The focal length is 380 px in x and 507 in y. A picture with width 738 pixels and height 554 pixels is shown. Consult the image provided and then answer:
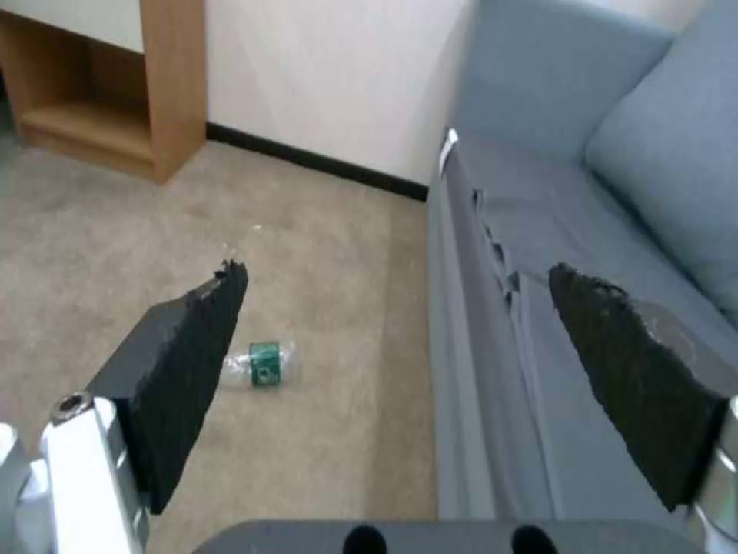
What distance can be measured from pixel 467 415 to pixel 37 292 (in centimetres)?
84.9

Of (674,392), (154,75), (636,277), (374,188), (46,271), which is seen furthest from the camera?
(374,188)

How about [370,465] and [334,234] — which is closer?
[370,465]

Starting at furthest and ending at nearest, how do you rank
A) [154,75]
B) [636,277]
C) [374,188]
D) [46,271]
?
[374,188], [154,75], [46,271], [636,277]

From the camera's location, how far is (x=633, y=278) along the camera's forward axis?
617 mm

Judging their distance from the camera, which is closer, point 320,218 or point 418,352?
point 418,352

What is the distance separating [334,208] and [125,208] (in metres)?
0.586

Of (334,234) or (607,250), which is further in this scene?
(334,234)

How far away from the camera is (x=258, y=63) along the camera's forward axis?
124.2cm

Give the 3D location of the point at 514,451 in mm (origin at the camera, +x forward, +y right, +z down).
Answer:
(368, 141, 128)

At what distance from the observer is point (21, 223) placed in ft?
2.824

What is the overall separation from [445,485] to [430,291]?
43.6 centimetres

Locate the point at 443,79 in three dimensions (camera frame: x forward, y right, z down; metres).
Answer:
(1.223, 0.236, -0.490)

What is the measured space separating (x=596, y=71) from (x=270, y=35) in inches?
38.35

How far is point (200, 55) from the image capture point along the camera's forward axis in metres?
1.200

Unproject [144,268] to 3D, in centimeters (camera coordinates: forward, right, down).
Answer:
(85.6, -52.4, -1.7)

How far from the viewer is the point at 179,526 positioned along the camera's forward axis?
0.541m

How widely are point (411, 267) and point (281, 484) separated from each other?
0.630 metres

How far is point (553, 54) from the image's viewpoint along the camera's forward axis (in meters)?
1.009

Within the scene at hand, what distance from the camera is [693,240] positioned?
67.1cm

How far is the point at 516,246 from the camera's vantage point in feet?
1.937

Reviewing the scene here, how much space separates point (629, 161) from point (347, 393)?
29.80 inches

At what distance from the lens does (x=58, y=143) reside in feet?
3.488
